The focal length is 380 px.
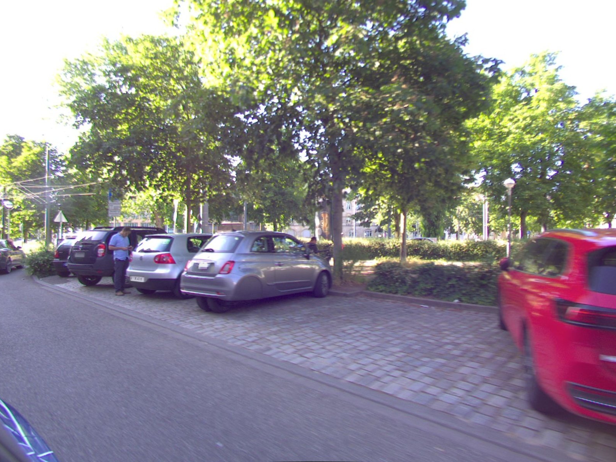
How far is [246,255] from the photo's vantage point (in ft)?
23.0

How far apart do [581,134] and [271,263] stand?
22656mm

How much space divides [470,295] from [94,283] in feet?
33.5

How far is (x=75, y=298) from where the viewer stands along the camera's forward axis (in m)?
9.40

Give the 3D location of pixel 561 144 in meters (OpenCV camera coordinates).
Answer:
(14.98, -4.98, 22.25)

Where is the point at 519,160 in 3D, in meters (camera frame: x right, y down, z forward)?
(12.86, -4.17, 22.98)

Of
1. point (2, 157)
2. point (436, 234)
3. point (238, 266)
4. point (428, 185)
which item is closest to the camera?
point (238, 266)

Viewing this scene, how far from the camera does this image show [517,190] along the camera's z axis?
23587 millimetres

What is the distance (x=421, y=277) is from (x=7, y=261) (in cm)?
1614

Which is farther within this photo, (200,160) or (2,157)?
(2,157)

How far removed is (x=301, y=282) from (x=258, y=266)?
1.32 meters

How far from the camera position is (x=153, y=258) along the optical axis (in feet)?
27.6

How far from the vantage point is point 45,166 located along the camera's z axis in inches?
1879

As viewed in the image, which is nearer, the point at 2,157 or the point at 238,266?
the point at 238,266

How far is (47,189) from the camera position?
42.7m

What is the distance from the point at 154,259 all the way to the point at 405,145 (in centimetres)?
594

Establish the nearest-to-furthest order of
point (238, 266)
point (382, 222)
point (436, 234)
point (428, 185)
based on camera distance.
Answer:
point (238, 266) → point (428, 185) → point (382, 222) → point (436, 234)

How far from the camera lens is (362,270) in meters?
10.2

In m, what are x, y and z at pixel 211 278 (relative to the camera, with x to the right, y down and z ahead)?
(-1.69, 0.80, 6.79)

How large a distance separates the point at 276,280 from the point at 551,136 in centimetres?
2230

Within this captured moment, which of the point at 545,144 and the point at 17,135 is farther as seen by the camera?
the point at 17,135

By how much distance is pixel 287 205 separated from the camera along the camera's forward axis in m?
43.4

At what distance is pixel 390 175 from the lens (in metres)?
12.6
